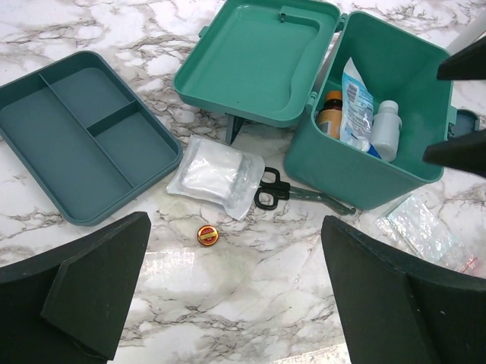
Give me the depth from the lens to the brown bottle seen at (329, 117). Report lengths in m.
about 0.403 metres

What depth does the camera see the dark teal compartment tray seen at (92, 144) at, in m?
about 0.386 metres

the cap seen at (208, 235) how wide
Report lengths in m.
about 0.025 metres

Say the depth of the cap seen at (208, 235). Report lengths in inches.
about 14.3 inches

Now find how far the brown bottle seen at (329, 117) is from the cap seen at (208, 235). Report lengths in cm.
about 22.6 centimetres

